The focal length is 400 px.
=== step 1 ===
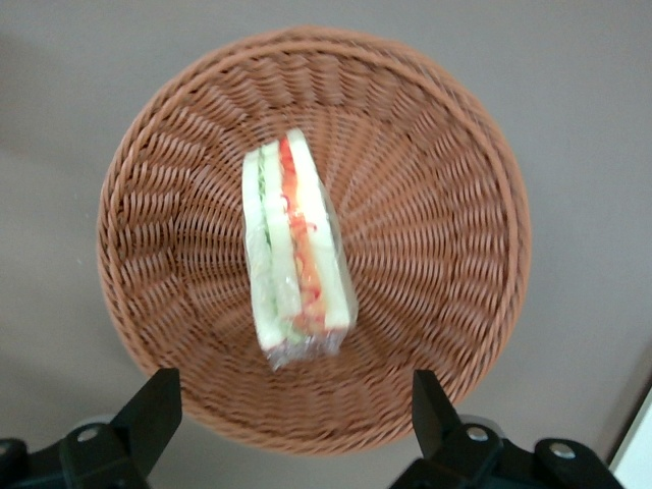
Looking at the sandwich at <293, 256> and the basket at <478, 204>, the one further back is the basket.
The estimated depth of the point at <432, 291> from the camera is thirty-one centimetres.
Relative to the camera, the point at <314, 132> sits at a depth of twenty-nine centimetres.
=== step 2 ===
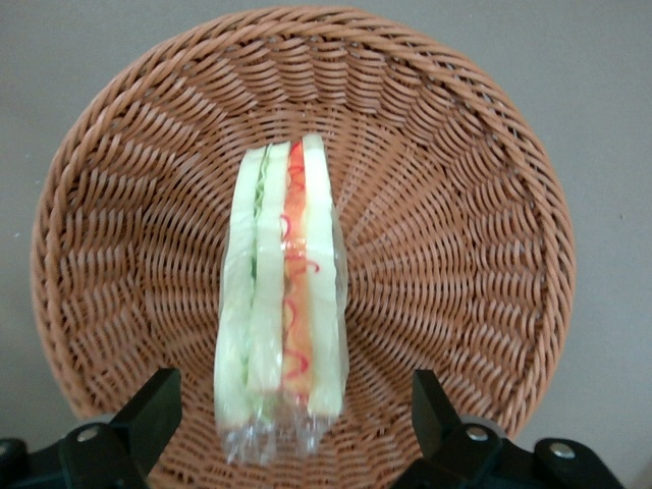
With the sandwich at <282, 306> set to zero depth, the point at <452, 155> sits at seven centimetres.
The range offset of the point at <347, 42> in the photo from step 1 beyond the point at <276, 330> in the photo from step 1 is five centimetres.
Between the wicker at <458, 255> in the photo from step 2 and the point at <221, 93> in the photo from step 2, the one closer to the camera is the point at <221, 93> in the photo from step 2.
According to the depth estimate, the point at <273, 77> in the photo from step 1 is twenty-six centimetres from the camera.
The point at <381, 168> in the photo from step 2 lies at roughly twenty-four centimetres from the camera.
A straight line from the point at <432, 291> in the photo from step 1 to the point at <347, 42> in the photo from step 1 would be nineteen centimetres long.
